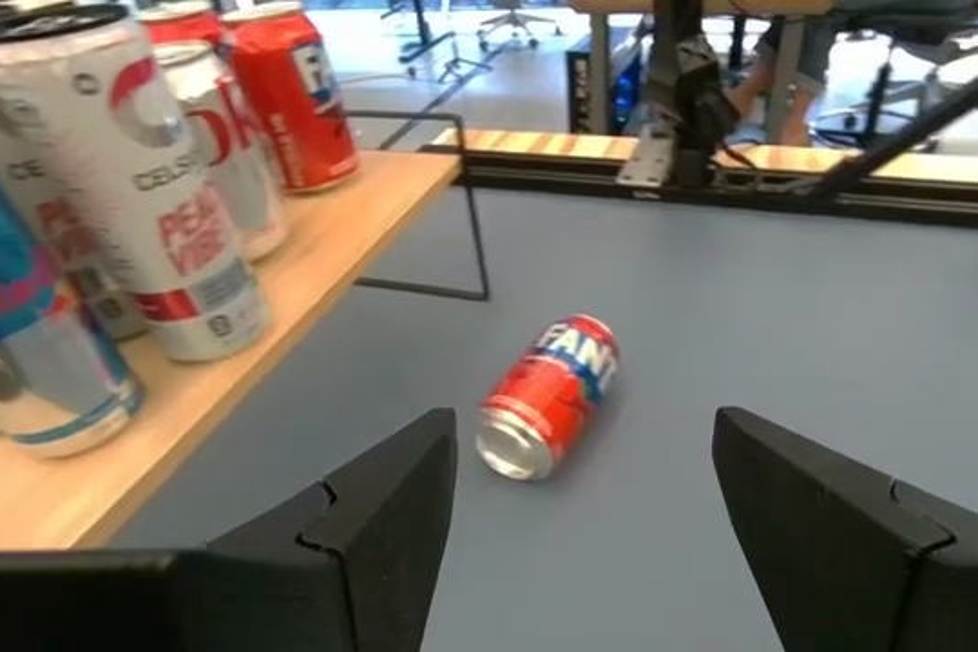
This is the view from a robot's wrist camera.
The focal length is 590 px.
### Homework: given the wrist camera view, must the robot's hand move up or down to point directly at the tall can at column 67, row 64? Reply in plain English.
The answer is up.

### distance from fingertips to the slim can at column 28, row 182? Answer in centimetres. Reply in plain English.
Close to 27.8 cm.

### Sideways move to line up with the blue can at column 40, row 361, please. Answer in centimetres. Reply in plain English.
It comes to 20.1 cm left.

### Which direction, left or right, aligns the end effector with the tall can at column 67, row 64? Reply in plain English.
Left, that's it.

### Along the approach axis only, how far from the fingertips to the red can at column 538, row 406? Answer in centimetres. Reply in plain English.
23.7 cm or so.

### What advance is still needed to bring the fingertips level with the blue can at column 40, row 361? Answer in centimetres. Reply in plain English.
Around 11.0 cm to go.

